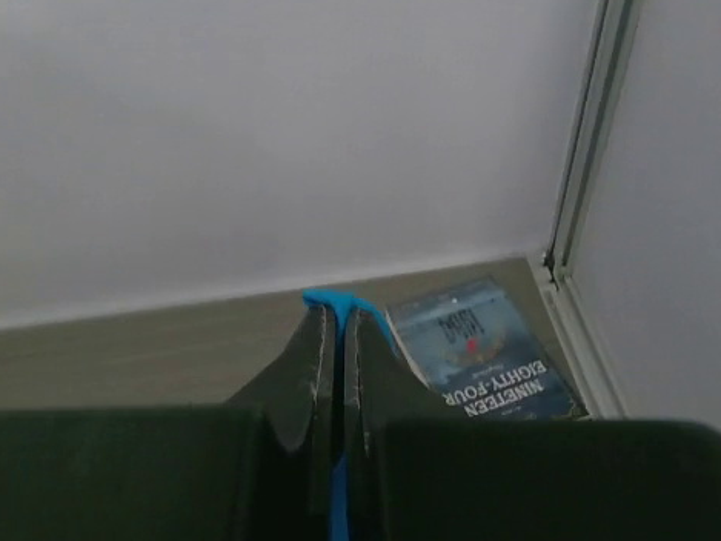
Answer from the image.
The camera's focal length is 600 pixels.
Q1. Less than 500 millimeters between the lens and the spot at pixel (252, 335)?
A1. no

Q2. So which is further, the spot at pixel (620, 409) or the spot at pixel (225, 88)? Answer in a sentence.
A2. The spot at pixel (620, 409) is more distant.

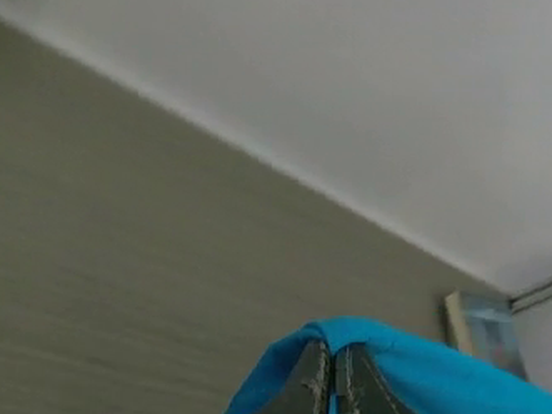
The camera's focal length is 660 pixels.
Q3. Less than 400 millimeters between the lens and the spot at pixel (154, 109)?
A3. no

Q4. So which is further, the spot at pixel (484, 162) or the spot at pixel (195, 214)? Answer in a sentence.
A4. The spot at pixel (484, 162) is more distant.

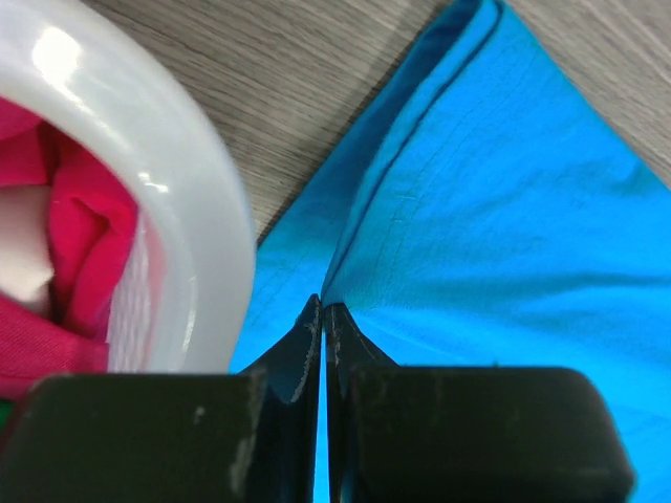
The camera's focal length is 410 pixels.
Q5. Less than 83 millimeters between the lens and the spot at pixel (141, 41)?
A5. no

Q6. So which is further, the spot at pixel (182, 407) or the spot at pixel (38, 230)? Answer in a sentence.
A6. The spot at pixel (38, 230) is more distant.

